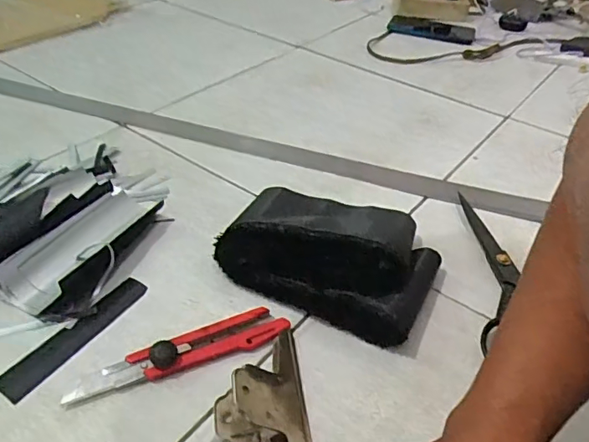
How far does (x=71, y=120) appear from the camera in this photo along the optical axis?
69.4 centimetres

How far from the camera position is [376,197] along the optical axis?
61.2 cm

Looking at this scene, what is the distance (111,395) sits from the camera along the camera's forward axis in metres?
0.39

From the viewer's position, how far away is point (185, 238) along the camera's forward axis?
53.9cm

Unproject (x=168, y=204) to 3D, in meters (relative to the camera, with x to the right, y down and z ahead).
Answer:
(-0.138, -0.018, 0.567)

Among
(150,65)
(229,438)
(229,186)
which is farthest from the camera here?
(150,65)

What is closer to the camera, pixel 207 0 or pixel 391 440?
pixel 391 440

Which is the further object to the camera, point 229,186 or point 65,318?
point 229,186

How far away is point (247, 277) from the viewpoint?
46.9 cm

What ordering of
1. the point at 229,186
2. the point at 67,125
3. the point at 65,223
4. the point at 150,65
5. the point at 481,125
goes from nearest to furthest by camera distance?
the point at 65,223 < the point at 229,186 < the point at 67,125 < the point at 481,125 < the point at 150,65

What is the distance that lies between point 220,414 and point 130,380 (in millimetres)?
77

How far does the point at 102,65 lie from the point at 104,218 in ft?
1.50

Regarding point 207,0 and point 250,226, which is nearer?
point 250,226

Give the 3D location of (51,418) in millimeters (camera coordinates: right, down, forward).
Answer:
(-178, 145, 377)

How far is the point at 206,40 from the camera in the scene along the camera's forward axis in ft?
3.08

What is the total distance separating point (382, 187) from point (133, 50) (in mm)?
548

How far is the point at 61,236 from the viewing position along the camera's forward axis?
19.62 inches

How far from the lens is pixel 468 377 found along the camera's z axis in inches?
16.65

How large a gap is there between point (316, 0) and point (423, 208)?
0.69 m

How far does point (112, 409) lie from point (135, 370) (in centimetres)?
3.3

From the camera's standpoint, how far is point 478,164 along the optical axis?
26.44 inches

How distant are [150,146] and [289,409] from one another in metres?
0.41

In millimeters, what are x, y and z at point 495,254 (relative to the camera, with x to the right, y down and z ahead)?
(200, 34, 513)
